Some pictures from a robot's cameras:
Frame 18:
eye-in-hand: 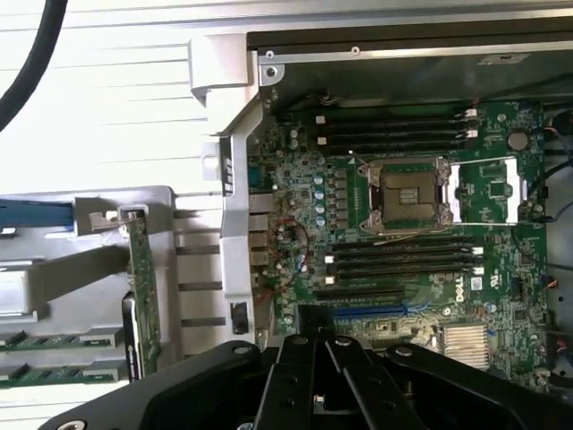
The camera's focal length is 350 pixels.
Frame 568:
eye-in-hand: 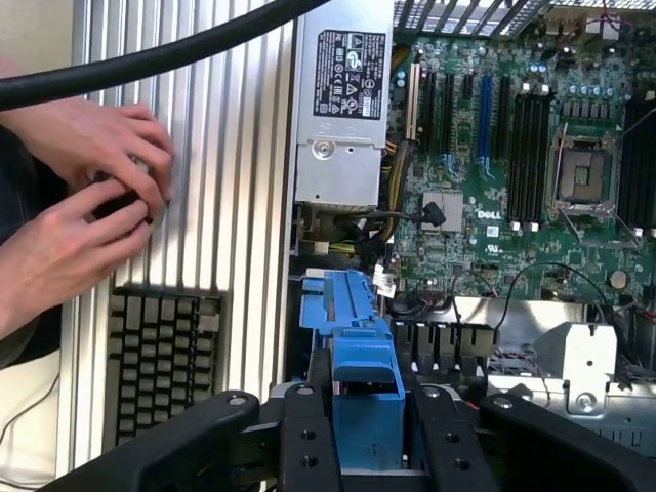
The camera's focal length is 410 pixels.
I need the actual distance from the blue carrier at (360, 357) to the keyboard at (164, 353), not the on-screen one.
About 0.389 metres

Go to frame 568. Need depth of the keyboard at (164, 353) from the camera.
About 0.446 metres

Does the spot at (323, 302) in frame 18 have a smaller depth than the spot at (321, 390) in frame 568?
No

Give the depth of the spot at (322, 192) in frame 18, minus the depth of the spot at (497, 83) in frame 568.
-0.087 metres

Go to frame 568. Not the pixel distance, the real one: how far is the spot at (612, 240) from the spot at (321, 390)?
About 0.478 metres

